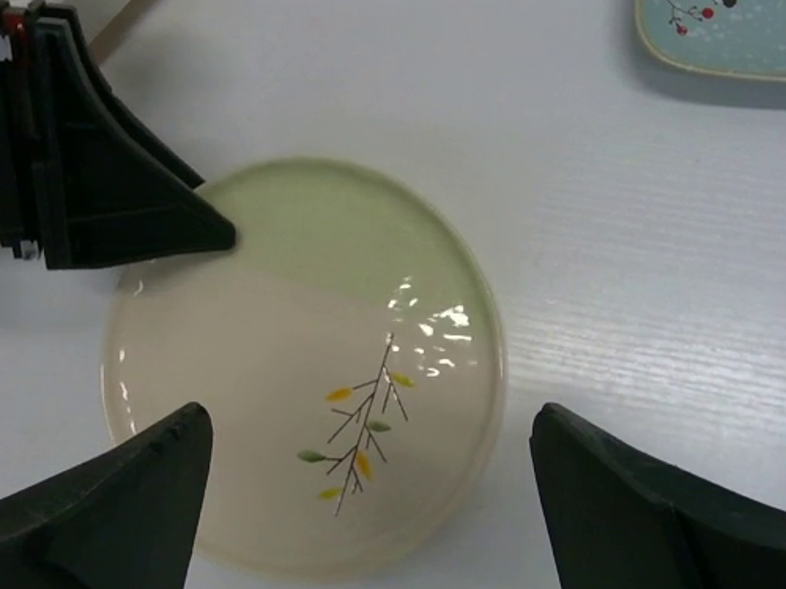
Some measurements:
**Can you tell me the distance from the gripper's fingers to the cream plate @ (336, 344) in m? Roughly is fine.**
0.17

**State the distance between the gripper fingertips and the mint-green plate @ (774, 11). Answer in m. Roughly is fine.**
0.26

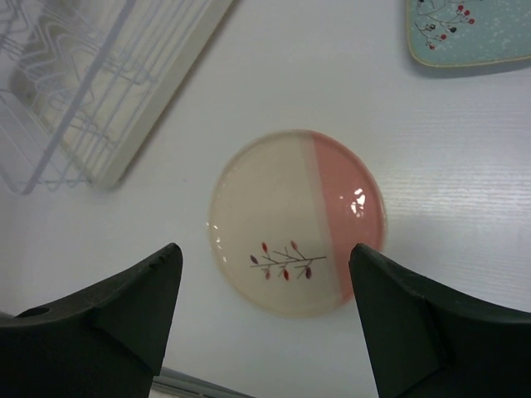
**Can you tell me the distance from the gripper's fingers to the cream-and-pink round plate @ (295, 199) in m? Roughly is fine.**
0.22

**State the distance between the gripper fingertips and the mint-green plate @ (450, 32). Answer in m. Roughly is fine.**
0.31

